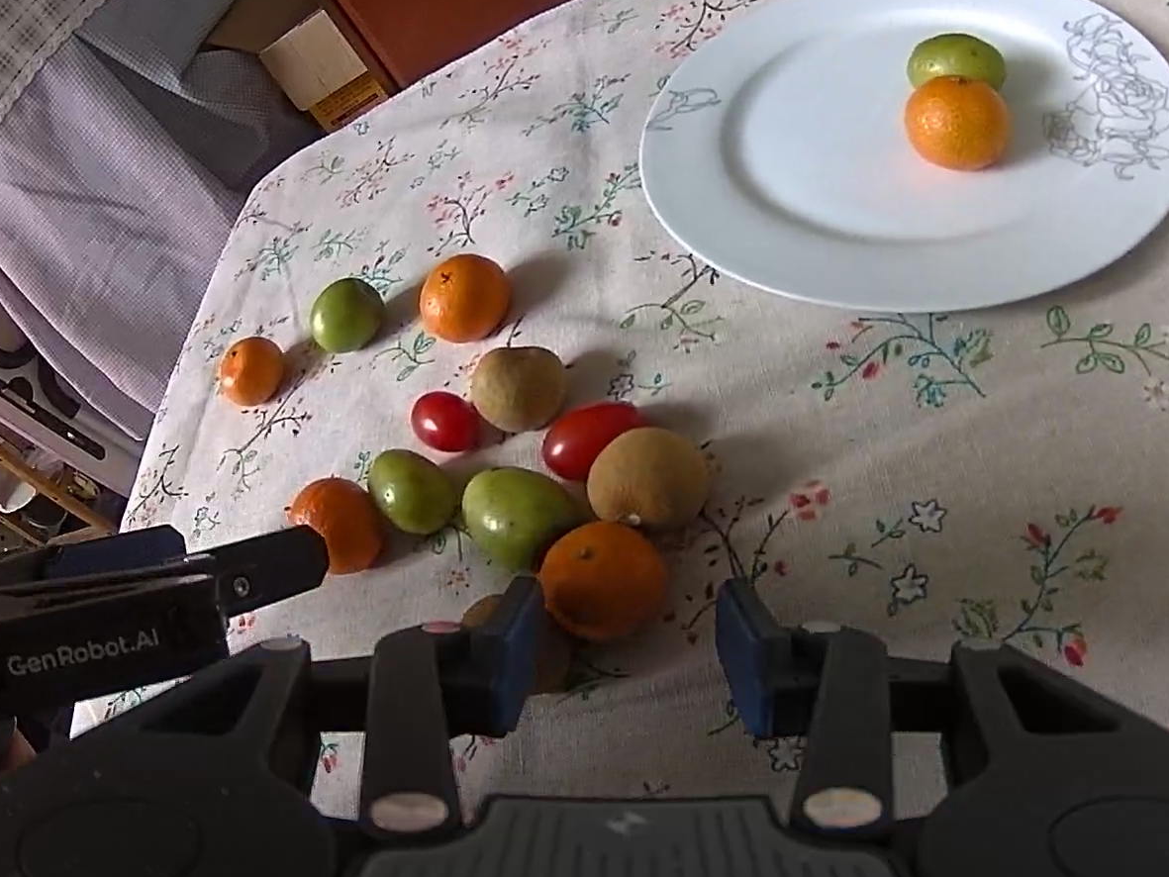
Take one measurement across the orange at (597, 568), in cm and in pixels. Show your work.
Actual span: about 2.9 cm
Opposite edges: (577, 528), (631, 635)
Span in pixels = sqrt((631 - 577)^2 + (635 - 528)^2) = 120 px
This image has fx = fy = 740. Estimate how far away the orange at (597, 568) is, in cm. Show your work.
Distance = focal length * actual span / span in pixels = 740 * 2.9 / 120 = 17.9 cm
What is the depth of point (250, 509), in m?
0.28
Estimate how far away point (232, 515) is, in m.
0.28
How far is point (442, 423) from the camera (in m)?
0.23
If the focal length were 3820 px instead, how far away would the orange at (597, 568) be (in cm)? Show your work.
Distance = focal length * actual span / span in pixels = 3820 * 2.9 / 120 = 92.3 cm
